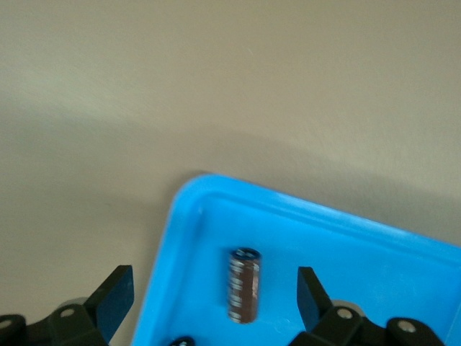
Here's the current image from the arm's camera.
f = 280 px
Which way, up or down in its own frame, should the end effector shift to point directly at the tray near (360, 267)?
To aim directly at the tray near (360, 267), the end effector must shift, in its own frame, down.

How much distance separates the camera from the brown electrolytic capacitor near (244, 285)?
Around 25.0 centimeters.

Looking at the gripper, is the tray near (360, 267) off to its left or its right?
Going by the photo, right.

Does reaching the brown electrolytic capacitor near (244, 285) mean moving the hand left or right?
For the brown electrolytic capacitor near (244, 285), it's right.

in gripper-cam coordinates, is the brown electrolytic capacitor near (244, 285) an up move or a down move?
Direction: down.

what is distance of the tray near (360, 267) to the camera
The camera is 27.8 centimeters from the tray near (360, 267).

